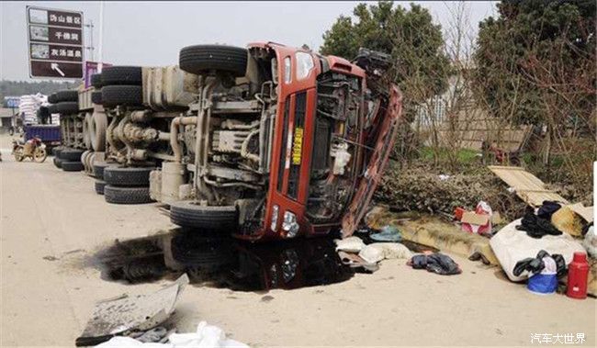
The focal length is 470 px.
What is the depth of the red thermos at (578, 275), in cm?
390.6
